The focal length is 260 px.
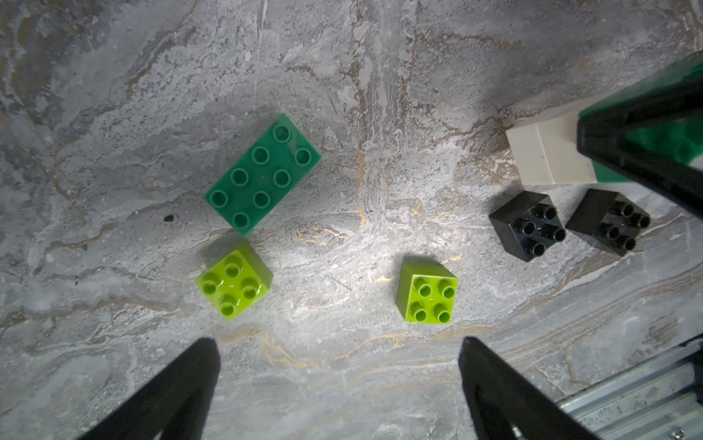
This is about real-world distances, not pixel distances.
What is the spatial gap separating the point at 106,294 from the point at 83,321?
2.3 cm

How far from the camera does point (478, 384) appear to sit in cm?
9.2

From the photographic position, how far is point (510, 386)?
0.246ft

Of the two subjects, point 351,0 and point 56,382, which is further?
point 56,382

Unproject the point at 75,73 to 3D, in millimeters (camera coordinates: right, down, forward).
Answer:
(-153, -76, 133)

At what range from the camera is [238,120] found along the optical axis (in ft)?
0.50

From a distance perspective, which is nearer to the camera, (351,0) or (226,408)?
(351,0)

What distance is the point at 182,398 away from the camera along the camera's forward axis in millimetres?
77

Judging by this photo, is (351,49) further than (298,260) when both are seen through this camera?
No

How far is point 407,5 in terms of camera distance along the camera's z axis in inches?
5.98

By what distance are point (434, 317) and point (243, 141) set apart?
161mm

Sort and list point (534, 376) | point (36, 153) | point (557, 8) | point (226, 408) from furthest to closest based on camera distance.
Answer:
1. point (534, 376)
2. point (226, 408)
3. point (557, 8)
4. point (36, 153)

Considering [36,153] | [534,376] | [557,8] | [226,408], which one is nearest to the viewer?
[36,153]

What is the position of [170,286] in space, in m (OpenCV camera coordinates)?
(-0.118, 0.040, 0.166)

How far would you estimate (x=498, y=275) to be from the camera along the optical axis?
20.2 cm

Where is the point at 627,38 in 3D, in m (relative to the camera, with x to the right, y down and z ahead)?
(0.183, -0.113, 0.176)

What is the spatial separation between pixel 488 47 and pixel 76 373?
0.33m

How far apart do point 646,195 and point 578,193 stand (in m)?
0.06

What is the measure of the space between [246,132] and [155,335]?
141 millimetres

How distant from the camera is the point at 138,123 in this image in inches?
5.65

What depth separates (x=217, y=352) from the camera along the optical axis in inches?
3.88

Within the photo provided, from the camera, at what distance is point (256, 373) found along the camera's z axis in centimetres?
18.9

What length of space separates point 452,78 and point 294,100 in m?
0.10
